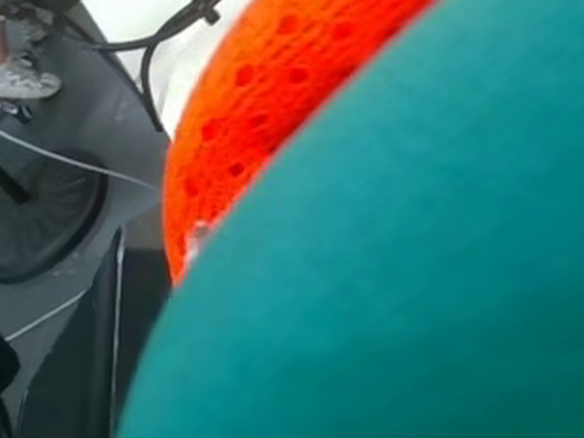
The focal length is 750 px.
Estimate depth: the surface at column 339, row 219.
Roughly 50 millimetres.
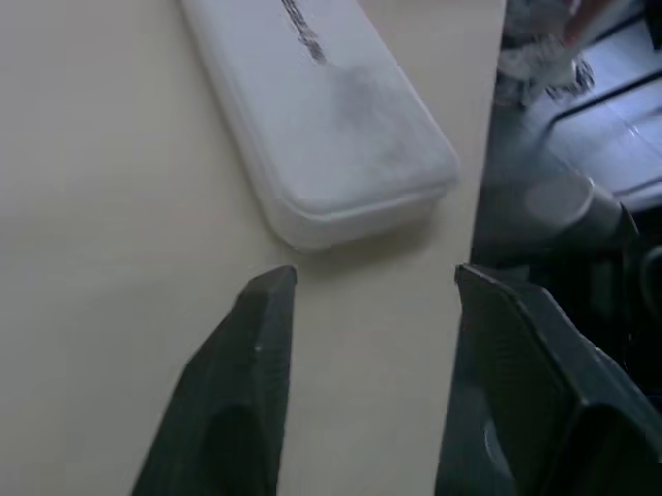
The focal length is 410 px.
Estimate depth: the surface at column 234, row 333.
Roughly 69 millimetres.
